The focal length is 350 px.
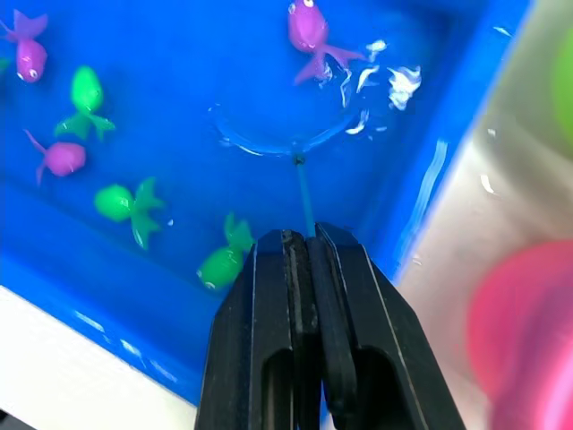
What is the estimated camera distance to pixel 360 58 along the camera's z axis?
0.164 m

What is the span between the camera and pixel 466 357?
0.174 meters

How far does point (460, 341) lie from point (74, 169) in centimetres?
21.8

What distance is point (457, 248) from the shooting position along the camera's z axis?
17.6cm

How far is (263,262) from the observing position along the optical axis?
7.1cm

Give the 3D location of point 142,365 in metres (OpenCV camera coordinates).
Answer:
(-0.048, 0.051, 0.115)

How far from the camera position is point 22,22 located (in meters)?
0.189

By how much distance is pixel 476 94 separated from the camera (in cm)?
10.7

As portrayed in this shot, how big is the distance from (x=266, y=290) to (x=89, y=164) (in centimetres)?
16.5

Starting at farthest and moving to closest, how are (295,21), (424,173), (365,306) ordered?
1. (295,21)
2. (424,173)
3. (365,306)

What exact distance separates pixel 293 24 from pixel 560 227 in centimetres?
16.2

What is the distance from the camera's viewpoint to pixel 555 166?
17.0 cm

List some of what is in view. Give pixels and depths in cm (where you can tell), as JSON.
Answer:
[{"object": "pink fish", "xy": [310, 31], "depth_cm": 16.1}, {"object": "net", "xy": [286, 134]}]

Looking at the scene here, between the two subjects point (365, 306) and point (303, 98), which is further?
point (303, 98)

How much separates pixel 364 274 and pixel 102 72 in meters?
0.189

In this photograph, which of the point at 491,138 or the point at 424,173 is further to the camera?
the point at 491,138

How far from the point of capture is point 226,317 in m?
0.063

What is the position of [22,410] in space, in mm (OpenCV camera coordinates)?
(-171, 129, 225)
